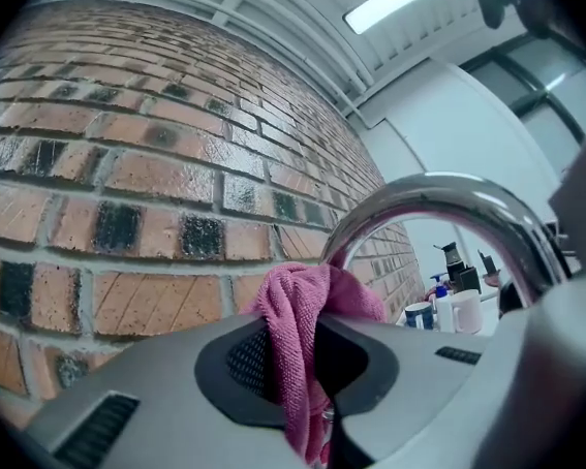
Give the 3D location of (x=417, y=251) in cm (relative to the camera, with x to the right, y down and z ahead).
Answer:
(101.0, 14.4, 107.8)

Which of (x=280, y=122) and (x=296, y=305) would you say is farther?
(x=280, y=122)

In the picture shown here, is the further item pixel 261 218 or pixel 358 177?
pixel 358 177

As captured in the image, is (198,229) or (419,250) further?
(419,250)

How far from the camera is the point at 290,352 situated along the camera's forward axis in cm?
8.0

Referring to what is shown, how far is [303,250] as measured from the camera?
0.231 meters

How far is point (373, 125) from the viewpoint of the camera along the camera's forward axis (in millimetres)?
1383

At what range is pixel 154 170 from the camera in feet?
0.397

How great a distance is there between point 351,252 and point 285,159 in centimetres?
24.8

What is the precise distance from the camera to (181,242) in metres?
0.125

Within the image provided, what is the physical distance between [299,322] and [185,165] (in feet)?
0.631

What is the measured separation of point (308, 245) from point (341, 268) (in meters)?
0.132

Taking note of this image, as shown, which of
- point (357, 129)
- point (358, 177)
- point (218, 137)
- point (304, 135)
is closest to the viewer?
point (218, 137)

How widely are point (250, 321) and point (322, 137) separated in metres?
0.606

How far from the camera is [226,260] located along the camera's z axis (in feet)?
0.489

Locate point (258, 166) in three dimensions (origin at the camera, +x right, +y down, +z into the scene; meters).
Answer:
(-0.053, -0.106, 0.228)

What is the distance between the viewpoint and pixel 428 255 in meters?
1.009

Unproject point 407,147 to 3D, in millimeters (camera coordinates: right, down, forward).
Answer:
(1072, -806, 1143)

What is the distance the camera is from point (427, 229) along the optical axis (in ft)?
3.374

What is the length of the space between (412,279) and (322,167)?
810 mm

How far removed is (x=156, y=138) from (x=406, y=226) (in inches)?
59.91

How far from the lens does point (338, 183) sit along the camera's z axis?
16.82 inches

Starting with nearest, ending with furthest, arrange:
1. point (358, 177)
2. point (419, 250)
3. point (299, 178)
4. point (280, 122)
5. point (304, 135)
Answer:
point (299, 178)
point (280, 122)
point (304, 135)
point (358, 177)
point (419, 250)
